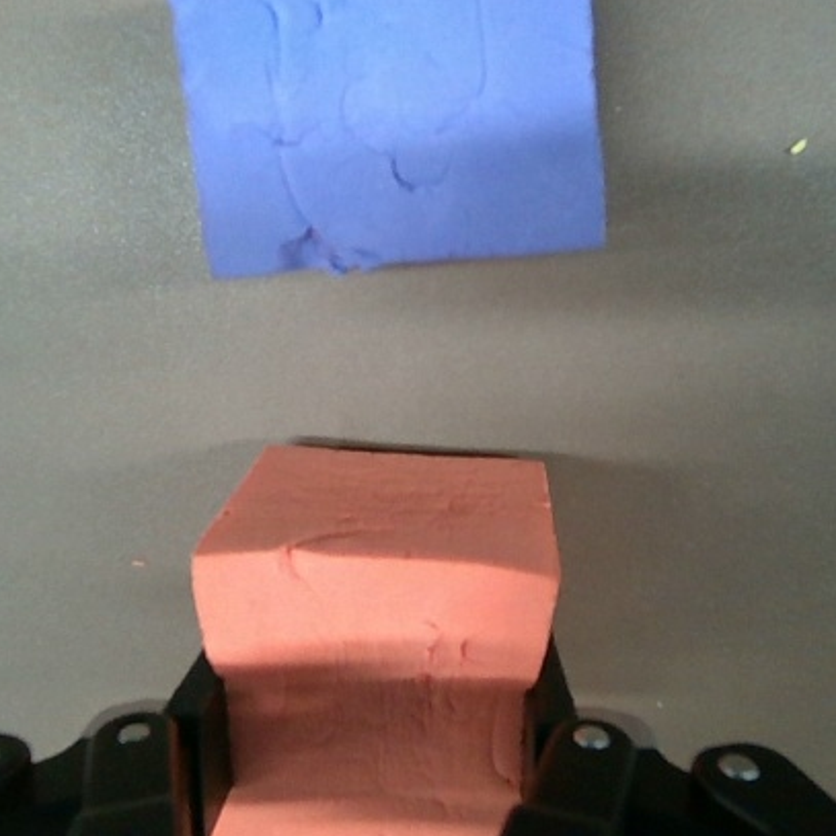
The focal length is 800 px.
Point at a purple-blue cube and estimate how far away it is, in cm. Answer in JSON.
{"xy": [385, 79], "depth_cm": 11.5}
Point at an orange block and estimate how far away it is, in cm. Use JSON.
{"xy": [376, 553], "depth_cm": 12.6}
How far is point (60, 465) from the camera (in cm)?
19.9
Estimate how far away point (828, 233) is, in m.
0.172
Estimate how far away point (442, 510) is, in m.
0.146
